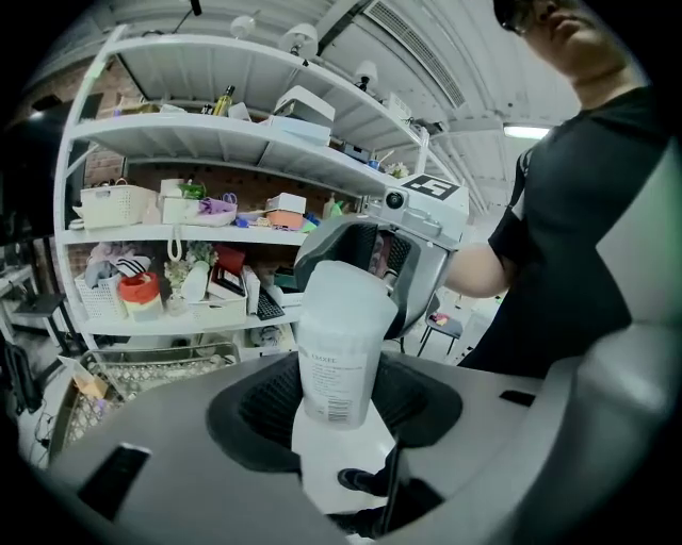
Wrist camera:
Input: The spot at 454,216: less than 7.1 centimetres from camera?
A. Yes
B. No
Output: B. No
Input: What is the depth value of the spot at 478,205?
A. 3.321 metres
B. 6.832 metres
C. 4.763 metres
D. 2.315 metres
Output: A. 3.321 metres
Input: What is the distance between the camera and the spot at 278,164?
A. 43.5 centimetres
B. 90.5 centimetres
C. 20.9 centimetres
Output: B. 90.5 centimetres
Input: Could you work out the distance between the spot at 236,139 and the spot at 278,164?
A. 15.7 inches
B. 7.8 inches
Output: A. 15.7 inches
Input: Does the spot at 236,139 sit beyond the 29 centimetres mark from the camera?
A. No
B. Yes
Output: B. Yes
